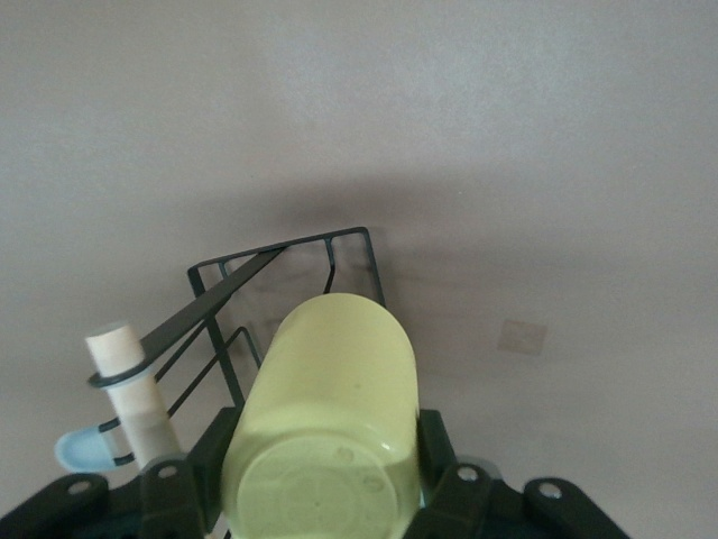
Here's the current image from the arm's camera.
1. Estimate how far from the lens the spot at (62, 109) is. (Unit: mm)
About 293 millimetres.
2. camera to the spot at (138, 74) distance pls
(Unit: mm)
About 280 millimetres.
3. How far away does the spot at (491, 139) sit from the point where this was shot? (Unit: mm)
About 267 millimetres.
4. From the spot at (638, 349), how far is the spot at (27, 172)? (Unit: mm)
About 448 millimetres.
